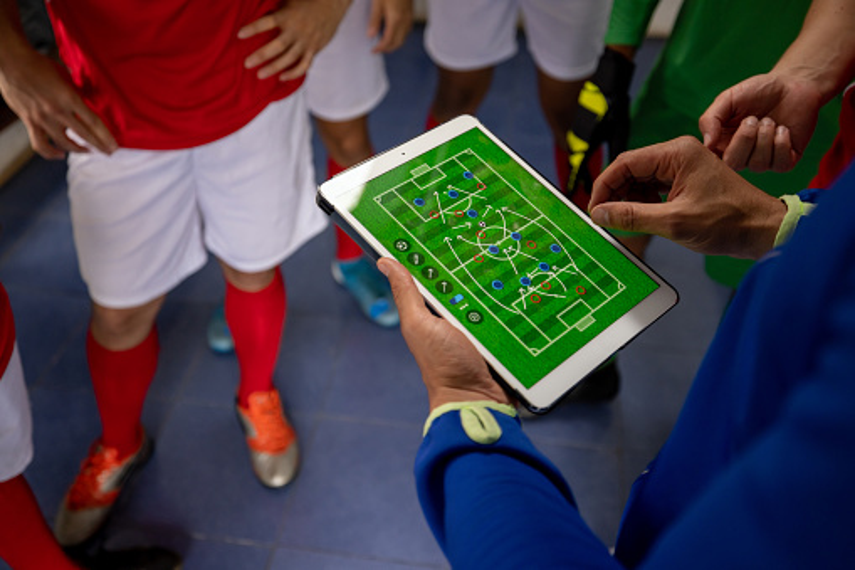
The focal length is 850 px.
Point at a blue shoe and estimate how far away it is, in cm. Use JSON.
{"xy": [368, 290], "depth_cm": 225.2}
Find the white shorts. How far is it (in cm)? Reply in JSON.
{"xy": [194, 207], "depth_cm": 159.0}
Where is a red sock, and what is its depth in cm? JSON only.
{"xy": [256, 333], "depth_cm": 179.8}
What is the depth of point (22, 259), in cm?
234.7
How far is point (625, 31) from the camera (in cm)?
166.6
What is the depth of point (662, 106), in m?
1.680
